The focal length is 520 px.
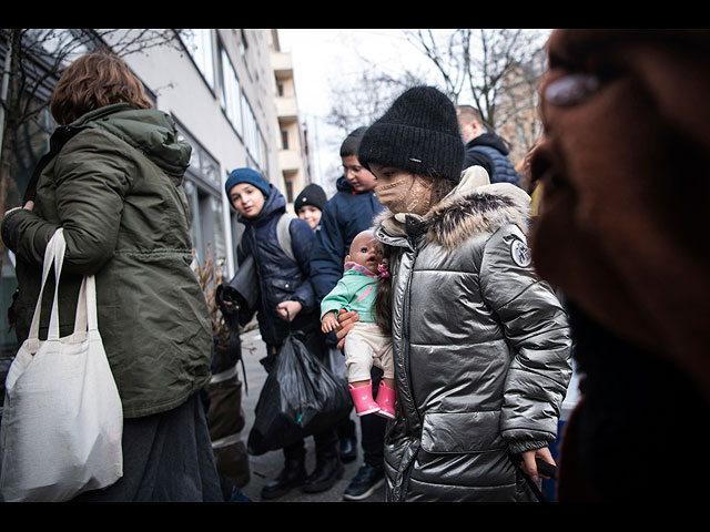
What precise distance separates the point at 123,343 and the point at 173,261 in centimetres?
40

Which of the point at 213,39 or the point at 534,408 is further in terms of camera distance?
the point at 213,39

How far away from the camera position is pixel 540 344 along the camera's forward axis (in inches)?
59.7

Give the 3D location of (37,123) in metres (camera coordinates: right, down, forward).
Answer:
(-2.47, -1.11, 4.02)

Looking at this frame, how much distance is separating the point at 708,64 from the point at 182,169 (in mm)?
2189

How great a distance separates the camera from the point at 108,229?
76.6 inches

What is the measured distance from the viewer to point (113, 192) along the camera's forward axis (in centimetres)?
200

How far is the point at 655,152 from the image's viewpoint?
0.53 meters

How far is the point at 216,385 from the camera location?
339cm

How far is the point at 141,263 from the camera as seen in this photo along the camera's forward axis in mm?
2088

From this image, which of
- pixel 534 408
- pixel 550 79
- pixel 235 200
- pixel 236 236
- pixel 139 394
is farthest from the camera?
pixel 236 236

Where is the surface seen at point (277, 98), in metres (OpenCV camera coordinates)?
(-6.06, -13.21, 40.66)

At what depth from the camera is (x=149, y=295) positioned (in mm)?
2059

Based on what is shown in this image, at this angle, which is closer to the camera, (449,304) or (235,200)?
(449,304)

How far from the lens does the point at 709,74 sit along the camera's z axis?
1.65 ft

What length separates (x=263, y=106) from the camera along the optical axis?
87.4 feet

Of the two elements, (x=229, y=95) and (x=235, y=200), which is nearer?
(x=235, y=200)

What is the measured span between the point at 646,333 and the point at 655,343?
1 centimetres

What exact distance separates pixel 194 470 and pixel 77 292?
0.95m

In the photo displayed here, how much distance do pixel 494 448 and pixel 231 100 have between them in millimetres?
14814

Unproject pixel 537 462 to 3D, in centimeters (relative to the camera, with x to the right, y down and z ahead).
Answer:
(53, 57, 150)

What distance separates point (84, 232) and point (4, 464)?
0.82 m

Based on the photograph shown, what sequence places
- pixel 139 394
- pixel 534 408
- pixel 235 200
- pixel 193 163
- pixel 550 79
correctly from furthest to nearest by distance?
pixel 193 163 → pixel 235 200 → pixel 139 394 → pixel 534 408 → pixel 550 79
